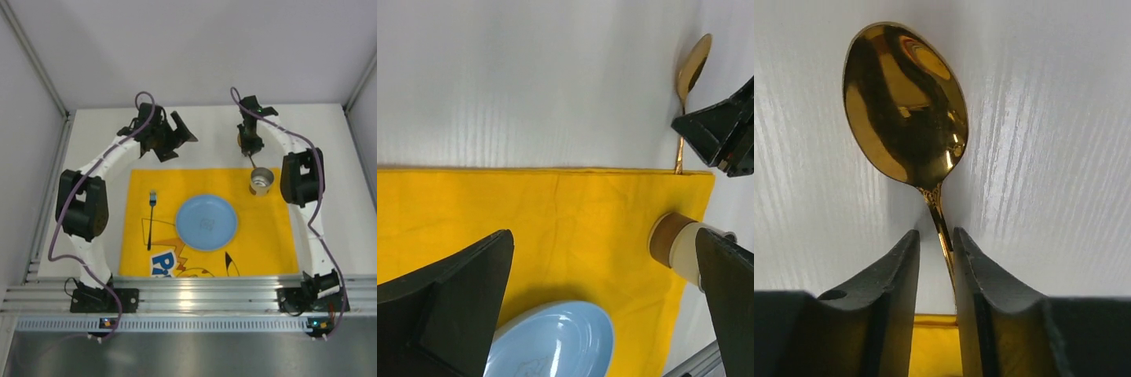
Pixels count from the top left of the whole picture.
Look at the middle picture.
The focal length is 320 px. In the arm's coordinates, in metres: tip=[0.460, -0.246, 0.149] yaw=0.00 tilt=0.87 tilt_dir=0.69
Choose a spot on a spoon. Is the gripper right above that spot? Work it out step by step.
Spoon: pixel (693, 70)
Spot straight below the gripper: (490, 178)
Error right in the picture ≈ 0.229 m
Error up in the picture ≈ 0.076 m
Picture right, in the arm's axes = (cos(yaw), sin(yaw)) = (cos(0.00), sin(0.00)) = (1.000, 0.000)
Picture up, in the arm's axes = (-sin(yaw), cos(yaw)) = (0.000, 1.000)
Move = error right * picture right + error up * picture up = 0.229 * (1.000, 0.000) + 0.076 * (0.000, 1.000) = (0.229, 0.076) m
New position = tip + move = (0.460, -0.246) + (0.229, 0.076) = (0.689, -0.170) m
Length of the move = sqrt(0.229^2 + 0.076^2) = 0.241 m
Lined up (within 0.02 m)? 0.241 >= 0.02, so no
